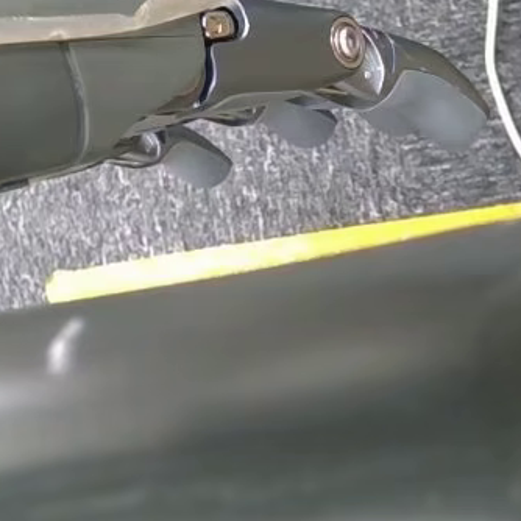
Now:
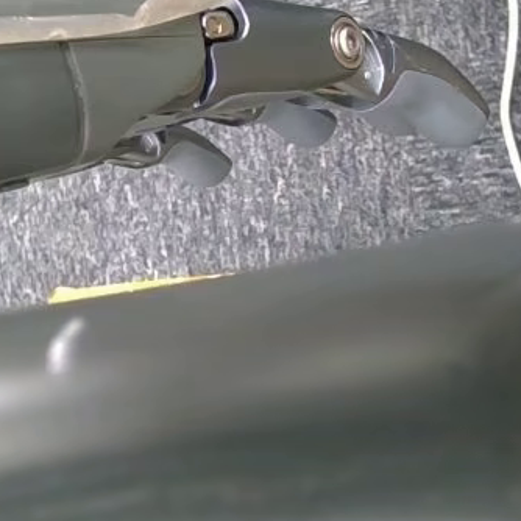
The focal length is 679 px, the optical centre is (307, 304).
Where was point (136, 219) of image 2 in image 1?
[128, 197]
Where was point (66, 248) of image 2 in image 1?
[60, 231]
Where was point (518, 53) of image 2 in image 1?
[500, 2]
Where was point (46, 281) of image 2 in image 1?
[43, 265]
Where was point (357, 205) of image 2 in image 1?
[348, 167]
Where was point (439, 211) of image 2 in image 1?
[429, 167]
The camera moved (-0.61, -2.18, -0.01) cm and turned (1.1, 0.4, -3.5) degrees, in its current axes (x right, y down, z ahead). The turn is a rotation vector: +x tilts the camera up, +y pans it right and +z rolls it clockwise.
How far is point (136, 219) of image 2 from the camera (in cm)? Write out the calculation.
Same point in image 1: (128, 197)
Lens distortion: small
With the camera's turn undone = (128, 197) rotated by (-1.1, -0.4, 3.5) degrees = (130, 199)
Parallax in y = 199 − 219 = -20 px
Pixels from centre = 199 − 304 = -105 px
Depth = (focal length × move down − pixels from centre × move ahead) / parallax = (679 × (-2.18) − (-105) × (-0.01)) / (-20) = (-1480.22 − 1.05) / (-20) = -1481.27 / (-20) = 74.1 cm
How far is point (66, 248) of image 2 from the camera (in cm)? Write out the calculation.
Same point in image 1: (60, 231)
Lens distortion: small
With the camera's turn undone = (60, 231) rotated by (-1.1, -0.4, 3.5) degrees = (60, 229)
Parallax in y = 229 − 248 = -19 px
Pixels from centre = 229 − 304 = -75 px
Depth = (focal length × move down − pixels from centre × move ahead) / parallax = (679 × (-2.18) − (-75) × (-0.01)) / (-19) = (-1480.22 − 0.75) / (-19) = -1480.97 / (-19) = 77.9 cm
